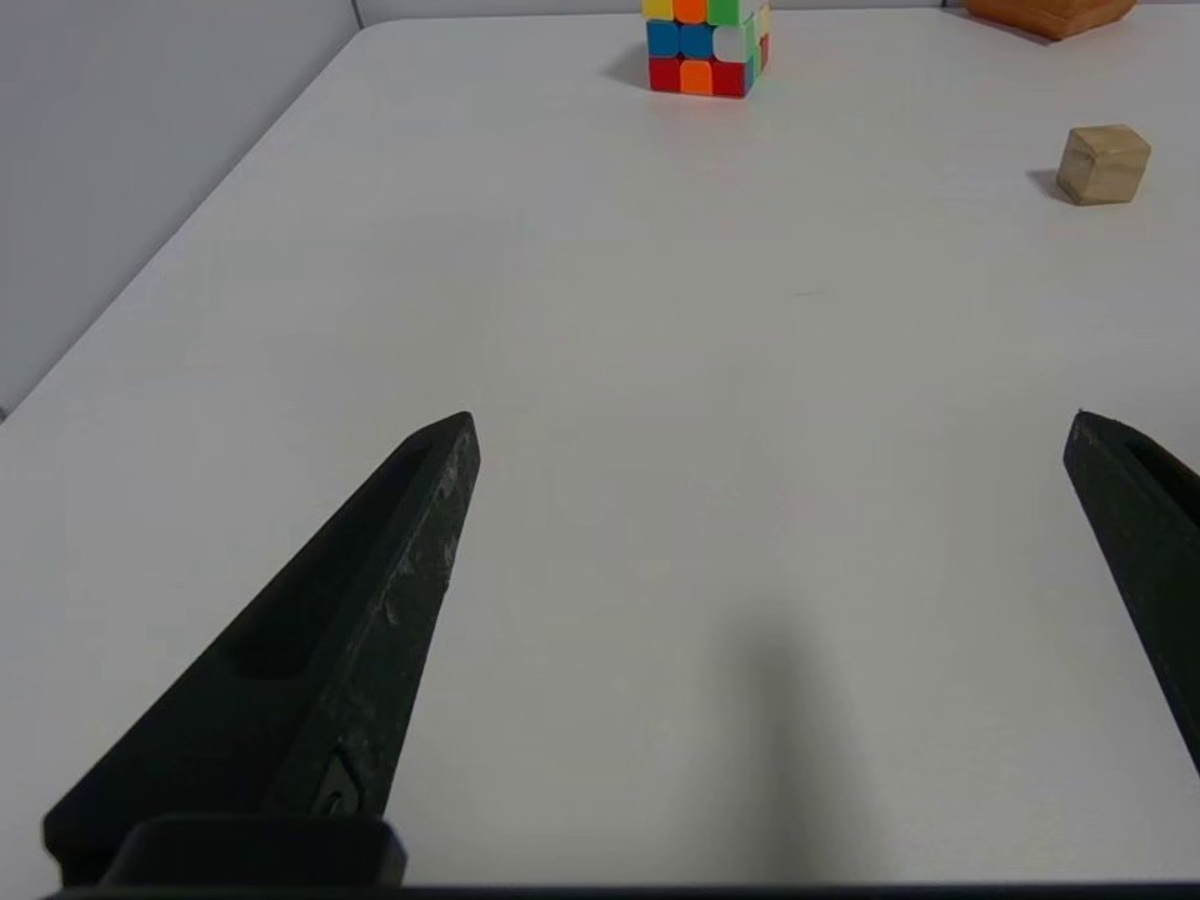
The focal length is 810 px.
Query: Which one's further back, the small wooden cube seen at x=1101, y=164 or the multicoloured puzzle cube seen at x=708, y=43?
Result: multicoloured puzzle cube
Query: Edge to edge, how wide is the small wooden cube seen at x=1101, y=164 (centimeters)? Leave out the unit.
Result: 3.7
